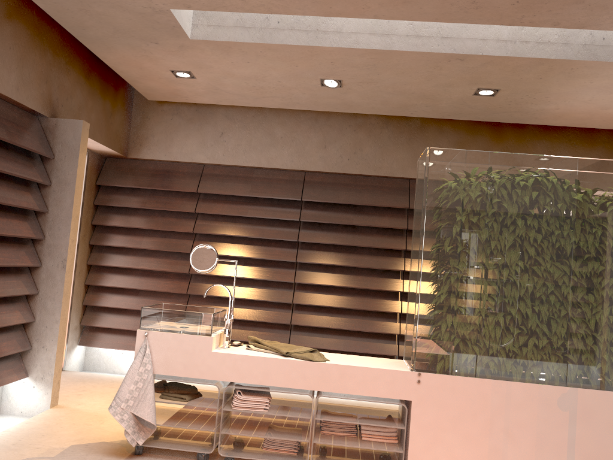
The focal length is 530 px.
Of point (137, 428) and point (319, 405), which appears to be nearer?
point (137, 428)

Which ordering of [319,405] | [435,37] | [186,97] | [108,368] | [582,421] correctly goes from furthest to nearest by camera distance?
[108,368], [186,97], [435,37], [319,405], [582,421]

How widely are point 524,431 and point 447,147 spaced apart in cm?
281

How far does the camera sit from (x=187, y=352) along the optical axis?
2889mm

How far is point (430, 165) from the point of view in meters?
2.87

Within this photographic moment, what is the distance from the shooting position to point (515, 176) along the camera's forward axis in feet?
9.28

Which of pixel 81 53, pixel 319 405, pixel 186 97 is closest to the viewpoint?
pixel 319 405

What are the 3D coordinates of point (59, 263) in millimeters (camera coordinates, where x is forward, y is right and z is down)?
(3677, -1710, 230)

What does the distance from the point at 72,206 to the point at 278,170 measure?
198cm

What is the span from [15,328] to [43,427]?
28.8 inches

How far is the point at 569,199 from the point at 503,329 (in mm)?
765

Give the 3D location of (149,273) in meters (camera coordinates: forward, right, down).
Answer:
(5.01, -1.48, 0.41)

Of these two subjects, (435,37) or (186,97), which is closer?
(435,37)

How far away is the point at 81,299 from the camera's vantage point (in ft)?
16.2

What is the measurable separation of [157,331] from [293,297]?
7.03ft

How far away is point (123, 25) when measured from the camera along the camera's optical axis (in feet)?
10.8

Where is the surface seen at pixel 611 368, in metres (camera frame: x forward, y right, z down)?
(2.73, 1.57, 0.71)

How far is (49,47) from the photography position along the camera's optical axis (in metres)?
3.69

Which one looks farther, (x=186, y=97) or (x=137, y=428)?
(x=186, y=97)

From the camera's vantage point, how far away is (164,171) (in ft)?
16.7

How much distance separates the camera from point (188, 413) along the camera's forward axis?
3117 millimetres

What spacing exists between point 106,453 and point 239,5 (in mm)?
2558

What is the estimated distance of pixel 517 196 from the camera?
2.82m
